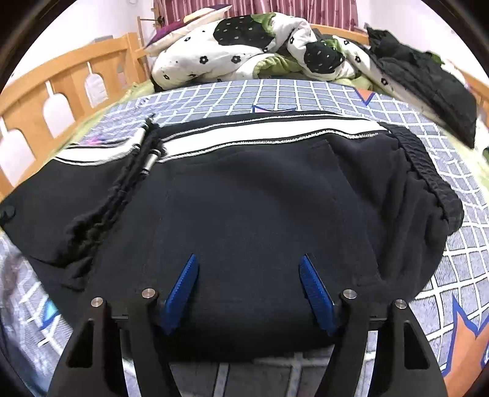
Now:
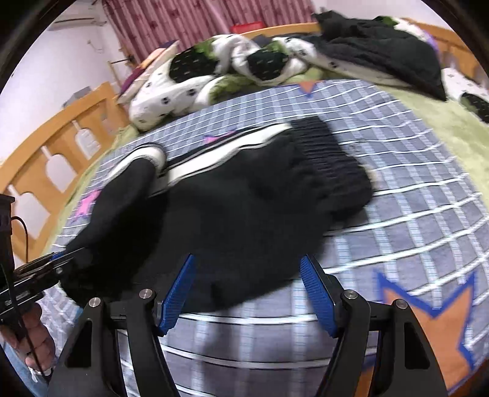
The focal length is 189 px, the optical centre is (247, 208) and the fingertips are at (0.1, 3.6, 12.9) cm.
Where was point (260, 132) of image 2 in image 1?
[347, 121]
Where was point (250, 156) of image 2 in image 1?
[337, 143]
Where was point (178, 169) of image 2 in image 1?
[227, 131]
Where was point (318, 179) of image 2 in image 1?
[439, 199]
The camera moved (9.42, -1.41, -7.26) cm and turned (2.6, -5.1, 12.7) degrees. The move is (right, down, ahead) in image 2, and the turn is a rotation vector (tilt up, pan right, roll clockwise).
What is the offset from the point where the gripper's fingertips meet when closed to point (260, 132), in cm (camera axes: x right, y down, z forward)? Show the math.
In image 1: (347, 121)
Lens distortion: too large to triangulate
Depth ≈ 24.5 cm
Right of the camera ≈ 1.7 cm
Down from the camera ≈ -10.4 cm
From the fingertips = (right, down, depth) - fingertips = (1.7, -10.4, 24.5) - (0.1, 3.6, 12.9) = (1.6, -14.0, 11.6) cm
Between the fingers? no
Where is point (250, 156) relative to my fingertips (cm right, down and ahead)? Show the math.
In image 1: (337, 143)
Lens distortion: too large to triangulate
Depth ≈ 22.8 cm
Right of the camera = (x - centre x) × depth / focal length = (250 - 247) × 22.8 / 189 = 0.4 cm
Down from the camera = (y - centre y) × depth / focal length = (156 - 208) × 22.8 / 189 = -6.3 cm
From the fingertips = (right, down, depth) - fingertips = (0.4, -6.3, 22.8) - (0.1, 3.6, 12.9) = (0.3, -9.9, 9.9) cm
Between the fingers? no
